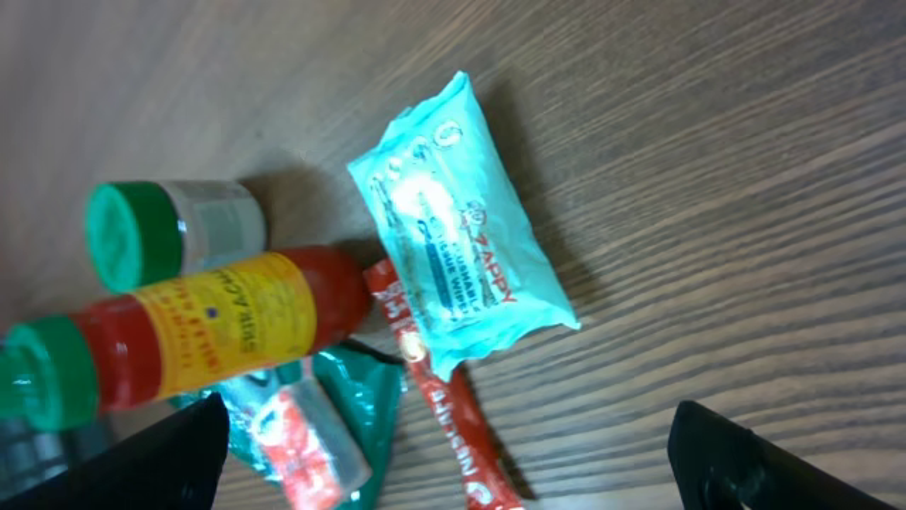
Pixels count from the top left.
- I'm aiming for the packet at x=486, y=295: left or right from here?
- Should be right.
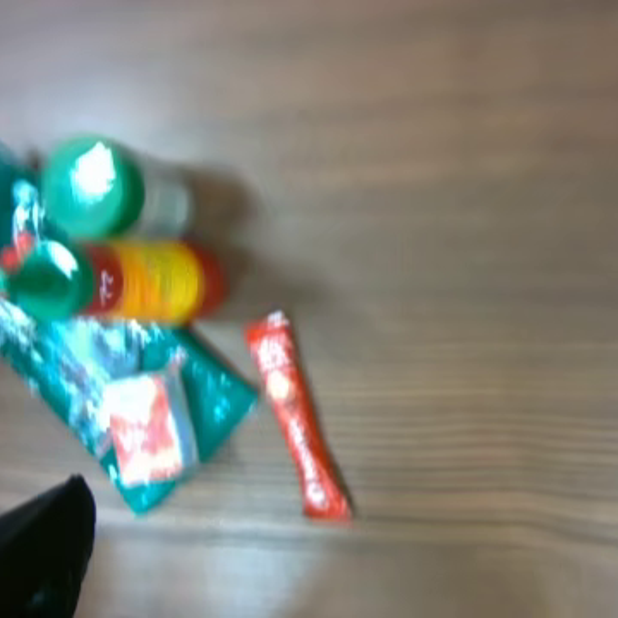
- I'm aiming for the packet at x=327, y=505: left or right from here?
- Should be left.
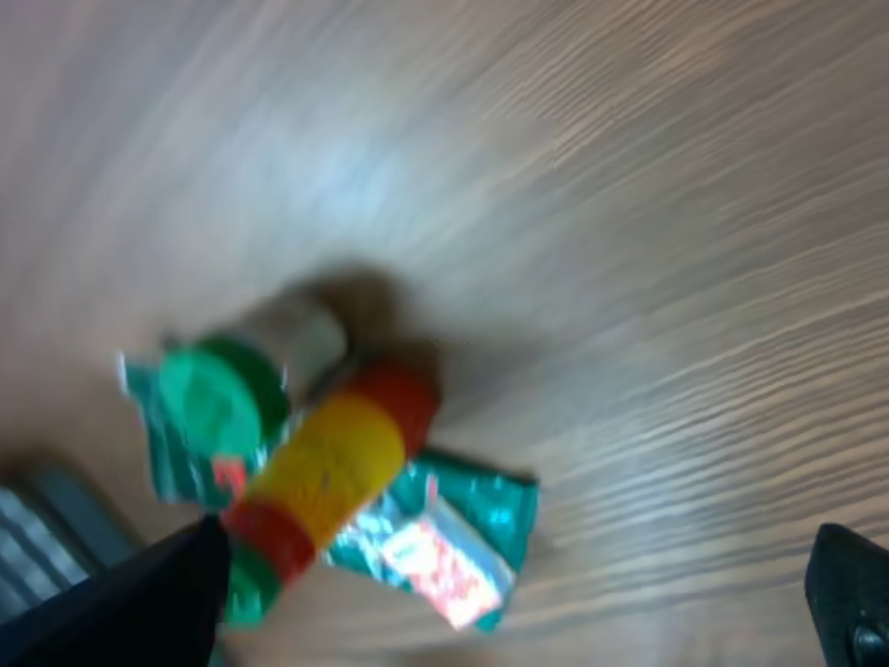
- I'm aiming for the pale turquoise plastic wrapper at x=493, y=497: left or right from here?
- Should be left.
